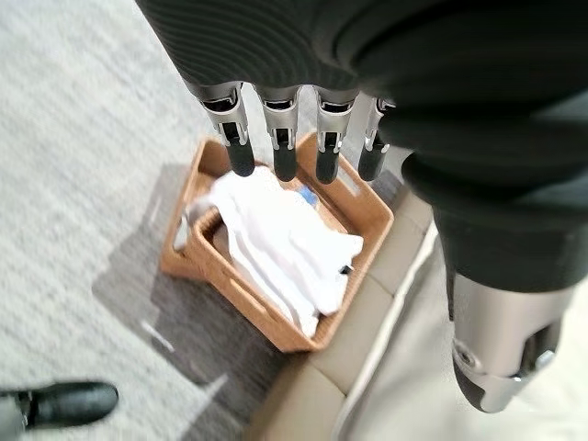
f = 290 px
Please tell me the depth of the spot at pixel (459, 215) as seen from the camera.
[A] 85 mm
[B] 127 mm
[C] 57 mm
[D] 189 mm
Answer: [C] 57 mm
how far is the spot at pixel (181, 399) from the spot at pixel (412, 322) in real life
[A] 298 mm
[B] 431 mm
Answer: [B] 431 mm
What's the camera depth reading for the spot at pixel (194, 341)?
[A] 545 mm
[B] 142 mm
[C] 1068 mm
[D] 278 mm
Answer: [A] 545 mm
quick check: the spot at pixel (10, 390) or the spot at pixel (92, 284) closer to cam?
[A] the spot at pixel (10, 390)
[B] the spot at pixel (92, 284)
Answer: [A] the spot at pixel (10, 390)
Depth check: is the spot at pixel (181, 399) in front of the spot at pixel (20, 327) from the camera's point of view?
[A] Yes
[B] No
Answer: [B] No
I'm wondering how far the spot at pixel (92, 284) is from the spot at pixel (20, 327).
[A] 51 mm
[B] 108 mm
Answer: [B] 108 mm
